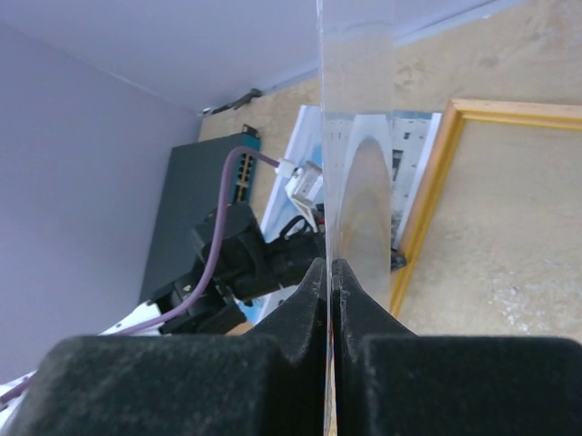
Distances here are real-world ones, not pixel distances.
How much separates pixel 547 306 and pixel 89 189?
0.87 meters

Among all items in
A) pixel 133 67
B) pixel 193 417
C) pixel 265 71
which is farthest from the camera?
pixel 133 67

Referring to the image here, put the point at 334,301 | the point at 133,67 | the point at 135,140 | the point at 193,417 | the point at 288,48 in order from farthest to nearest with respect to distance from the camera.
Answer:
the point at 135,140
the point at 133,67
the point at 288,48
the point at 334,301
the point at 193,417

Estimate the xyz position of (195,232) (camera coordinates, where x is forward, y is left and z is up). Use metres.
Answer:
(0.410, 0.094, -0.014)

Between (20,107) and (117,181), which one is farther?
(117,181)

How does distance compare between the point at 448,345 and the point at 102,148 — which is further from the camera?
the point at 102,148

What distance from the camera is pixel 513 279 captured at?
1.321 ft

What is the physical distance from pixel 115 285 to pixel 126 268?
0.04 metres

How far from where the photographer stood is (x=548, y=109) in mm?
404

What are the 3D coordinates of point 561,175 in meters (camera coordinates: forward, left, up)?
(0.388, -0.287, 0.045)

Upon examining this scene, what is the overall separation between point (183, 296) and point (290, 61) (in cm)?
49.4

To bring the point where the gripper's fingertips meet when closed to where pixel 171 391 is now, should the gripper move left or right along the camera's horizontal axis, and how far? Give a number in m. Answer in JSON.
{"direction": "left", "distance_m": 0.025}

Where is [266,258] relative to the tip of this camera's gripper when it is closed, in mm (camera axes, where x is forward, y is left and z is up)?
(310, 41, -29)

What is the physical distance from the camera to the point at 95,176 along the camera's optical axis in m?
0.89

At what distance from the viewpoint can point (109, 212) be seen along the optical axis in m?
0.91

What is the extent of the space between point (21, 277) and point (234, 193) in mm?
434

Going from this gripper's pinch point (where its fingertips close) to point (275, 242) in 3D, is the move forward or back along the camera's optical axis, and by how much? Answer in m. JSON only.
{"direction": "forward", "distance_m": 0.322}

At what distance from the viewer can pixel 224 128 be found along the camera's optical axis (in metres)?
0.92

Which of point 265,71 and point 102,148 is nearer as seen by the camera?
point 265,71

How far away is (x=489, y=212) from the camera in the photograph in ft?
1.43

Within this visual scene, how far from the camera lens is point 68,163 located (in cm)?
85.9

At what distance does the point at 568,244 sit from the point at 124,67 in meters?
0.88

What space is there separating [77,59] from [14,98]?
0.490 feet

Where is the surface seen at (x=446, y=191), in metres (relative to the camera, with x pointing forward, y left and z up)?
(0.481, -0.197, 0.034)

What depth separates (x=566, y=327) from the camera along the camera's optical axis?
14.07 inches

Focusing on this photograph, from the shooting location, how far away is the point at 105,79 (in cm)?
90.8

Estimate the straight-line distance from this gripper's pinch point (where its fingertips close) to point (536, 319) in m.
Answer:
0.34
